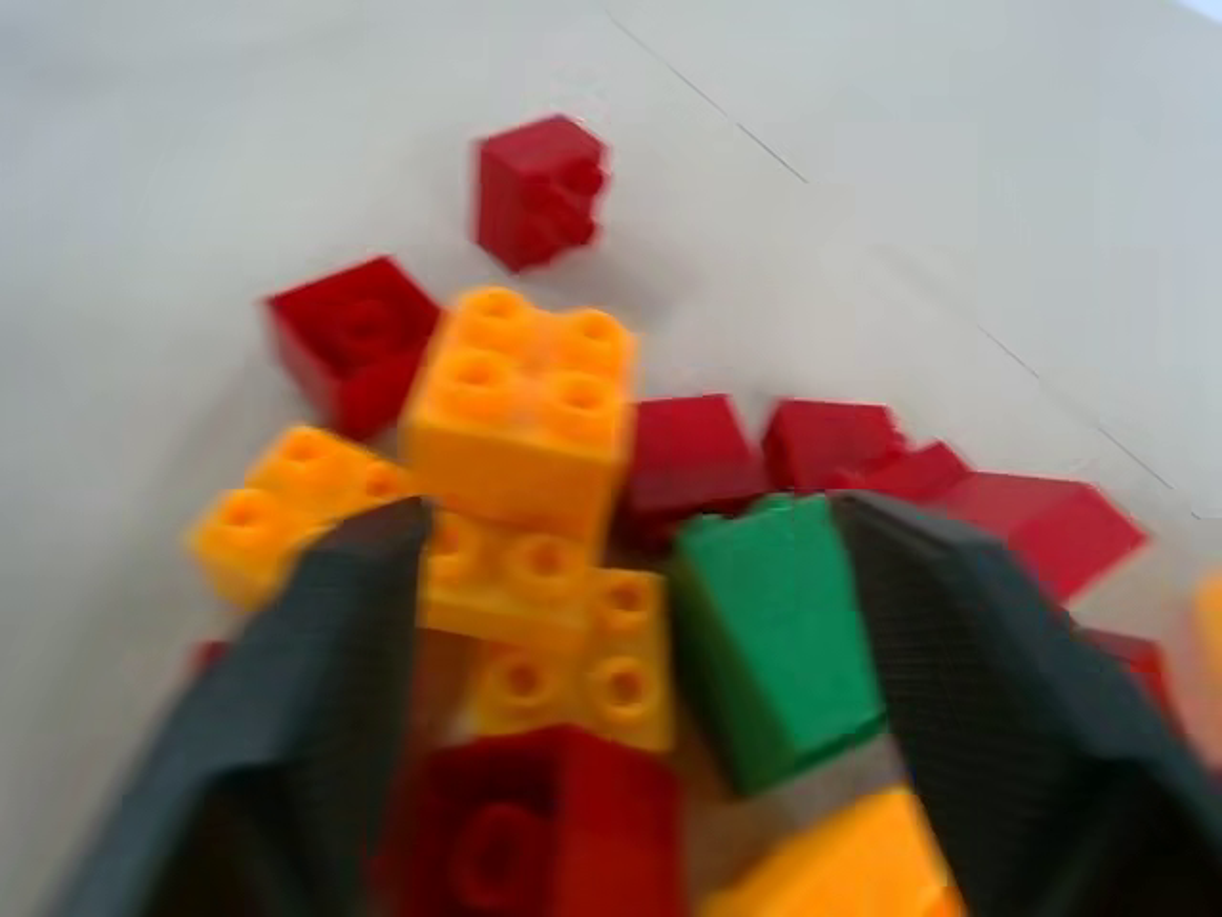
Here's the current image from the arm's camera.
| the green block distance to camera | 5 inches |
